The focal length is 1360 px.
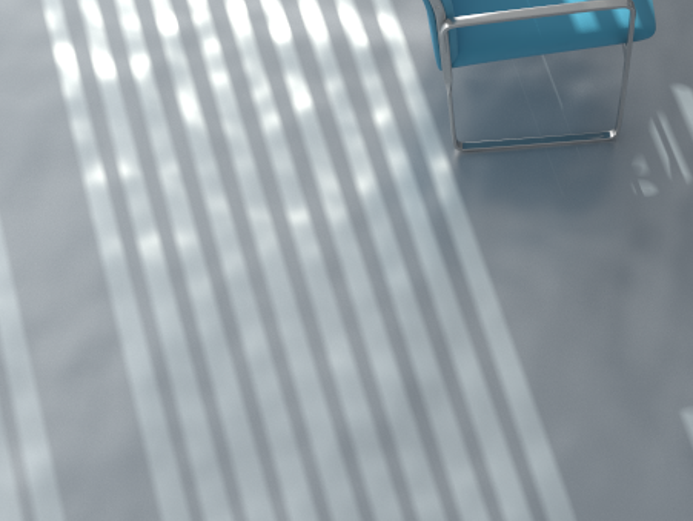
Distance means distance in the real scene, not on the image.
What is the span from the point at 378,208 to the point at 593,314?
22.6 inches

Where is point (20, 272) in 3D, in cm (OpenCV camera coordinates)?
(-77, 3, 330)

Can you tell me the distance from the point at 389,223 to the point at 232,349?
474mm

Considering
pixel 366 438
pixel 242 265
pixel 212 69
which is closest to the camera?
pixel 366 438

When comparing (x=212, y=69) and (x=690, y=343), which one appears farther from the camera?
(x=212, y=69)

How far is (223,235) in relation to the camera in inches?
129

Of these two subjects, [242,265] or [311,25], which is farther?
[311,25]

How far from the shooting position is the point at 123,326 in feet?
10.5

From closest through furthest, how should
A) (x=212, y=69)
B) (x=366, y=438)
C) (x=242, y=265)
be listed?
(x=366, y=438) → (x=242, y=265) → (x=212, y=69)

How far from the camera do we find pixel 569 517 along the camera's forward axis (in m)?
2.89

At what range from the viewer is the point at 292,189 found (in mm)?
3311

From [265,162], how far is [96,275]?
1.59 feet

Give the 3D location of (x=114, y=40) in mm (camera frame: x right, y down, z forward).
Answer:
(-581, -551, 3550)

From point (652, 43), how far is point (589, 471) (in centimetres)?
111

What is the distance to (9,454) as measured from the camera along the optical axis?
311 cm

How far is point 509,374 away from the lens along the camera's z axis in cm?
305

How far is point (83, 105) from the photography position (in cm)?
348

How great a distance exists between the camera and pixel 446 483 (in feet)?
9.70

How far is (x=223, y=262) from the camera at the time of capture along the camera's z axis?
325 cm

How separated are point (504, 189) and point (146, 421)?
0.99 metres

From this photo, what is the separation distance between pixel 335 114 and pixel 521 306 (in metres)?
0.68

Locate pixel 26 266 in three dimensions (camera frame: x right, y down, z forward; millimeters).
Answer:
(-753, 18, 3308)

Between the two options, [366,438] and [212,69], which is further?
[212,69]
